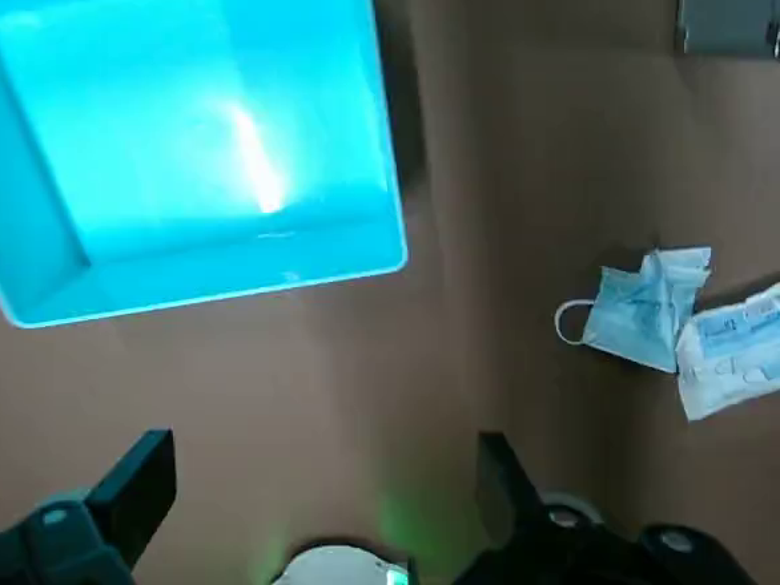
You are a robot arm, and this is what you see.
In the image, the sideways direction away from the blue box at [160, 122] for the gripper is right.
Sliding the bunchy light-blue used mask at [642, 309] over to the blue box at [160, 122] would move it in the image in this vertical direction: up.
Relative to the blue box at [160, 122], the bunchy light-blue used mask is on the right in the image.
